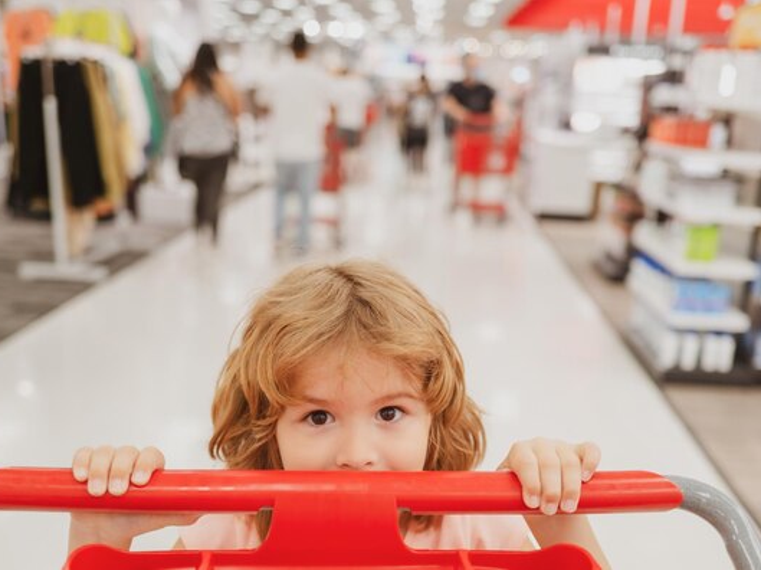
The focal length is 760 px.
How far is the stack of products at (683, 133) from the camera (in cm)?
448.4
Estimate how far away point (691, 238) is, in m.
4.164
